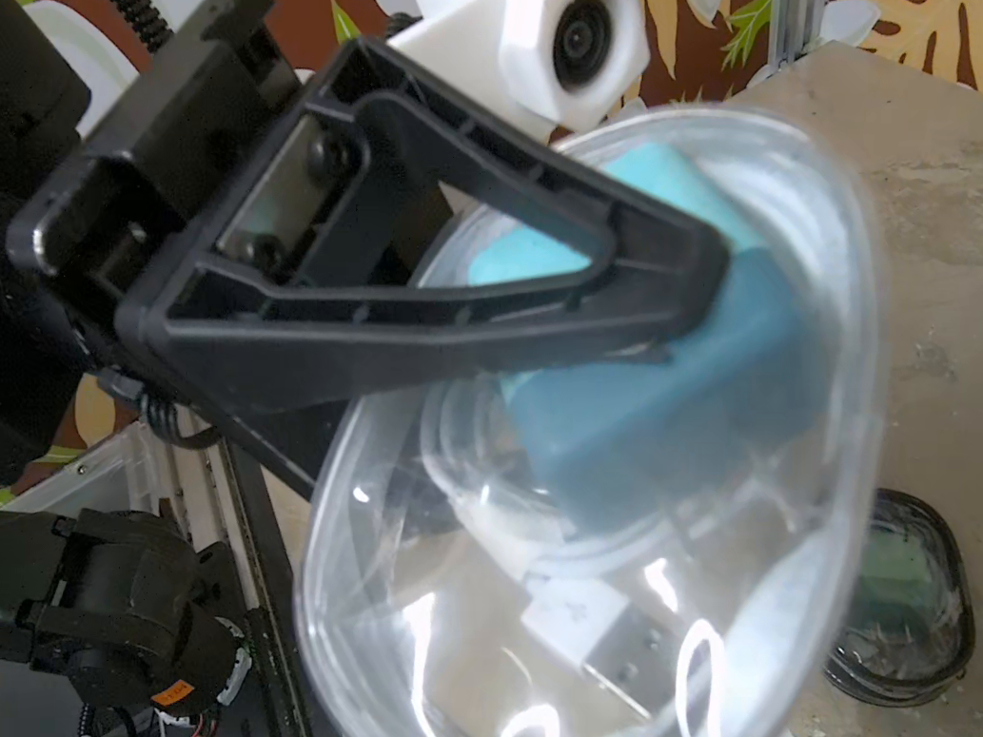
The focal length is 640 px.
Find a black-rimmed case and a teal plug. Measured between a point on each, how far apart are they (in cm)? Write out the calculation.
Black-rimmed case: pixel (897, 616), depth ≈ 32.7 cm
Teal plug: pixel (683, 402), depth ≈ 8.2 cm
Offset across the image ≈ 20.4 cm
Depth offset = 32.7 - 8.2 = 24.5 cm
Straight-line distance = √(offset across the image² + depth offset²) = √(20.4² + 24.5²) = 31.9 cm
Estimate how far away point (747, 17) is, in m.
0.68
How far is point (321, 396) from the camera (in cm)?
10.1
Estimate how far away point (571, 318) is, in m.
0.09
